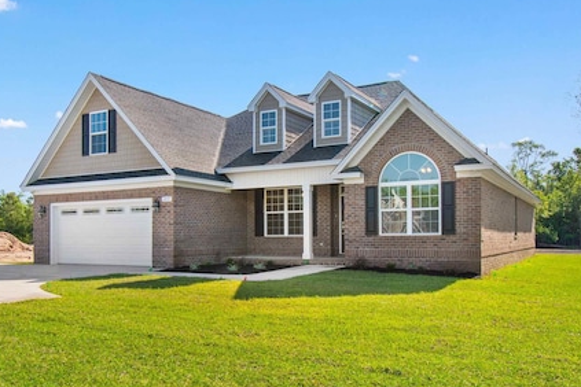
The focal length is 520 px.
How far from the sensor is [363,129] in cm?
1812

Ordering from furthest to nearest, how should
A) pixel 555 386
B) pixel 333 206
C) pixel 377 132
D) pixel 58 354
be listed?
1. pixel 333 206
2. pixel 377 132
3. pixel 58 354
4. pixel 555 386

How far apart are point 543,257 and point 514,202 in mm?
6511

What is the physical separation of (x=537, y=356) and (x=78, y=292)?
8.30 m

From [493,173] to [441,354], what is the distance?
10295 millimetres

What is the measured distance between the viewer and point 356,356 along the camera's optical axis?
553cm

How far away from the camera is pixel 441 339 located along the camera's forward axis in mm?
6317

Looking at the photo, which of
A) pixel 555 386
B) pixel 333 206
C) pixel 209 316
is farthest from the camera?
pixel 333 206

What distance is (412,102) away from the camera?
47.6ft

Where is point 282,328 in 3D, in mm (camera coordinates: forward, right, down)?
(6804, -114, 1818)

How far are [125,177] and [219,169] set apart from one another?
339 cm

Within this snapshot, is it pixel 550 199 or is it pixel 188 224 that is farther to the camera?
pixel 550 199

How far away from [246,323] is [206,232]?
1116 centimetres

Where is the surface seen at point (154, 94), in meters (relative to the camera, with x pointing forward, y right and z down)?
(21.25, -5.60, -4.06)

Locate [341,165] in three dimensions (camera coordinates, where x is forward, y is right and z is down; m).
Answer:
(15.53, 1.50, -0.82)

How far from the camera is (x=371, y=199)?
15.3 metres

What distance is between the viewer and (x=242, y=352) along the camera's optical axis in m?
5.64

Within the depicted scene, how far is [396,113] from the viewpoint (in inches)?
589

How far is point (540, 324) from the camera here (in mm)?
7321

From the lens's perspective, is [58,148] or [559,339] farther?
[58,148]

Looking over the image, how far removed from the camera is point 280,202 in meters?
19.4

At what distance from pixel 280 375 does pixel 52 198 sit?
56.4 ft

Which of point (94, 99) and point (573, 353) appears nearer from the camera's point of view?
point (573, 353)
